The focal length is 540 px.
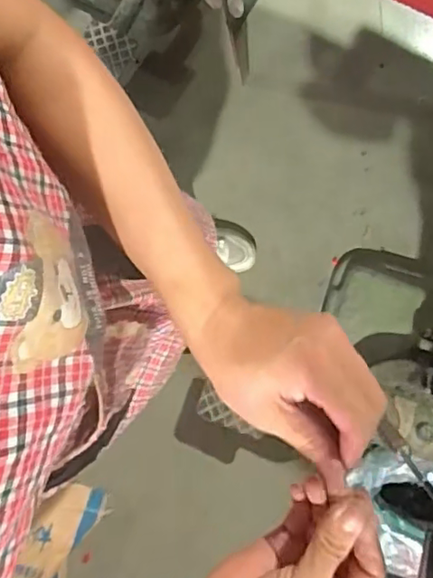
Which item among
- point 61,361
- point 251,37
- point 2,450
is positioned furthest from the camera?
point 251,37

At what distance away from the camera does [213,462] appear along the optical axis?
1.385 meters

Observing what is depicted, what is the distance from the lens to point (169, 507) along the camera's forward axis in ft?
4.559

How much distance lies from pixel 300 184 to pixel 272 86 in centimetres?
27.4

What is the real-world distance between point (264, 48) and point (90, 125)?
1147 millimetres

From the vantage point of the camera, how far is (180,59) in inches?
53.68

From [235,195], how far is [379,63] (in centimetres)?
52.0

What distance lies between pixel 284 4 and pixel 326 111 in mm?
301

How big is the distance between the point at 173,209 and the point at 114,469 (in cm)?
116.8

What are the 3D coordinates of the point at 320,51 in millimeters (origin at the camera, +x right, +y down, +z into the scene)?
(272, -624, 1319)

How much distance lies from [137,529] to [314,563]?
44.27 inches

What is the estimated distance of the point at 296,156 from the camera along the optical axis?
1357 millimetres

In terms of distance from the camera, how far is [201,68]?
1356 mm

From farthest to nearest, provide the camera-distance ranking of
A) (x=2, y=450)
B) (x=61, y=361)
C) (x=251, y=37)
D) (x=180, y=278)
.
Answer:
(x=251, y=37) → (x=180, y=278) → (x=61, y=361) → (x=2, y=450)

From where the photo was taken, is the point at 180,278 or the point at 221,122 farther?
the point at 221,122

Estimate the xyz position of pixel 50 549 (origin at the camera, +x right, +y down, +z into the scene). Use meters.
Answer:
(-0.325, 0.497, 1.324)

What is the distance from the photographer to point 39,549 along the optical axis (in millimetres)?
1322

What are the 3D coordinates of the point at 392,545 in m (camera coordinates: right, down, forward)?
(0.182, 0.248, 0.618)

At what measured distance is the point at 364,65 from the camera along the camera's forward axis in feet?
4.322

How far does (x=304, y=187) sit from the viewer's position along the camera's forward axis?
4.433 feet

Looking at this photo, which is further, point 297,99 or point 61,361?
point 297,99

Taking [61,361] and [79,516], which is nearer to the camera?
[61,361]

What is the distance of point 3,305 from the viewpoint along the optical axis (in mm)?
251
